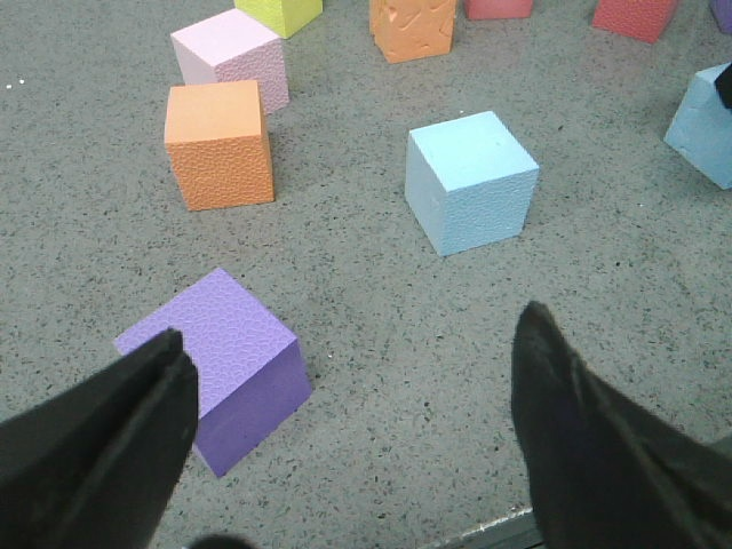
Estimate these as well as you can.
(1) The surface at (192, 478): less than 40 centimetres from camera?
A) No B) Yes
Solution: B
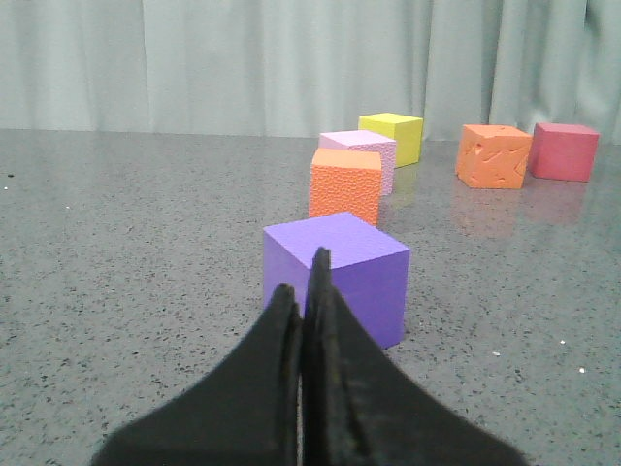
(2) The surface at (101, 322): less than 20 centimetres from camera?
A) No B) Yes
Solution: A
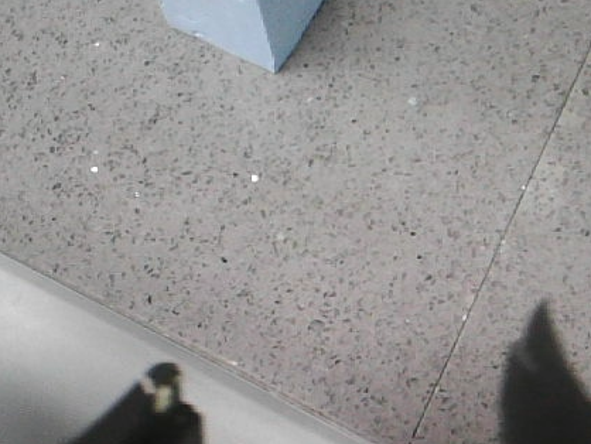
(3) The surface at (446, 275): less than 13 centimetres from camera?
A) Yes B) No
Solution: B
